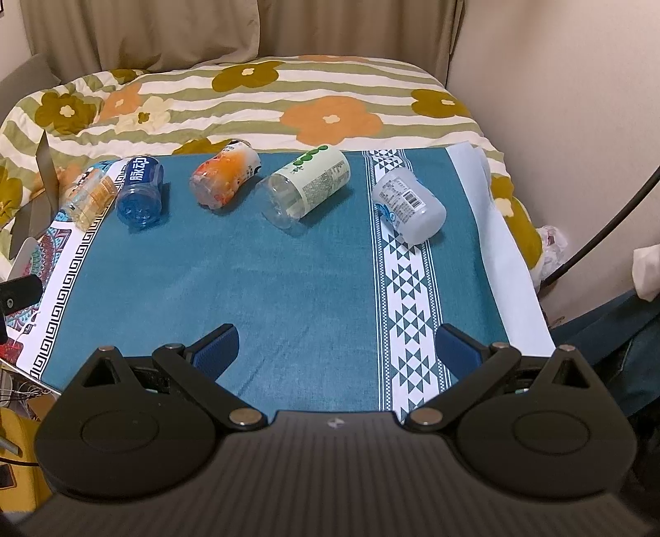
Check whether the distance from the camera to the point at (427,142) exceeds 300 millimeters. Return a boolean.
true
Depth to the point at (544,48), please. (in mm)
Its depth is about 574 millimeters.
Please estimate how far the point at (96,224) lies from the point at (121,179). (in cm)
Somewhere around 9.8 centimeters.
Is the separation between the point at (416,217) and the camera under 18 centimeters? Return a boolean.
false
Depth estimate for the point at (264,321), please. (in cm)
Roughly 29.6 centimeters.
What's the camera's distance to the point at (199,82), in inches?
Approximately 37.9 inches.
